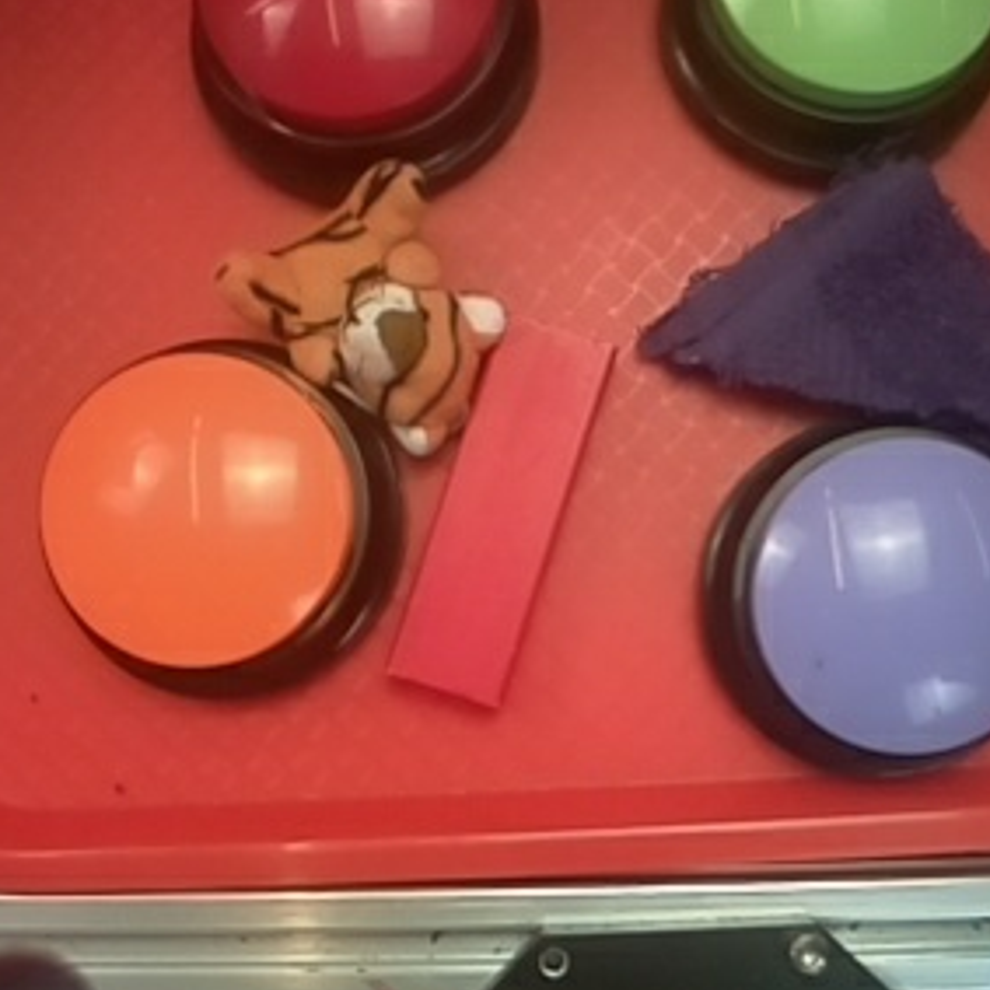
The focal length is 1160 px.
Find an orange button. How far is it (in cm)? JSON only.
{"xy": [201, 512], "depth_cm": 25.1}
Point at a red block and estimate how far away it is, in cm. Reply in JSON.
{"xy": [498, 519], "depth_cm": 27.0}
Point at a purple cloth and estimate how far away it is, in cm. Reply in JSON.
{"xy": [907, 323], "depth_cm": 27.1}
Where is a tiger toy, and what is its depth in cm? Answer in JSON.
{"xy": [365, 309], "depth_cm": 25.2}
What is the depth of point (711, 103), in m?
0.280
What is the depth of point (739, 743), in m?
0.281
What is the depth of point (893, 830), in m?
0.270
